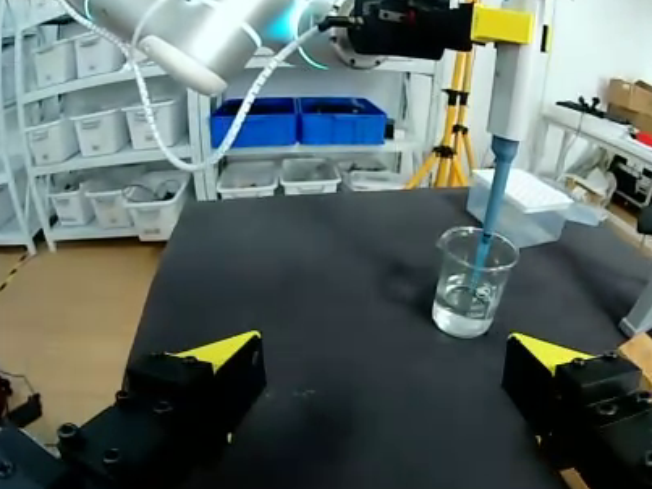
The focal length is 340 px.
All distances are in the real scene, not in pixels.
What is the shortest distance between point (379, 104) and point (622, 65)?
262.3 cm

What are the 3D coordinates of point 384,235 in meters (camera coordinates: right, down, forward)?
(0.074, -0.011, 0.432)

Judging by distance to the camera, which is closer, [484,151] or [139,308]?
[139,308]

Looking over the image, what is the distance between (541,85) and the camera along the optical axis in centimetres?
210.5

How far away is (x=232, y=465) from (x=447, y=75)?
1.953 m

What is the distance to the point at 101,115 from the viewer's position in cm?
137.3

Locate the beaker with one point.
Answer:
[476, 282]

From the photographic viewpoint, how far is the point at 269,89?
6.339 feet

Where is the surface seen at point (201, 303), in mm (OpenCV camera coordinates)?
(-125, 59, 320)

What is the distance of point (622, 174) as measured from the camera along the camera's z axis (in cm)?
223.7

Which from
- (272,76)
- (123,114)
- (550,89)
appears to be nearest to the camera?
(123,114)

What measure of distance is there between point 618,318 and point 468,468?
0.836 feet

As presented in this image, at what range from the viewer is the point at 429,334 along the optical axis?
0.941 ft

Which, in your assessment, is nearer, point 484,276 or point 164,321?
point 484,276

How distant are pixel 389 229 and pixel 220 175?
1.551m

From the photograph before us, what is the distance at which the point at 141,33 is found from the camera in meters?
0.274

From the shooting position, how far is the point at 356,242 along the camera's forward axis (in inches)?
16.56

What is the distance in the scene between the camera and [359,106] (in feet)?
6.226
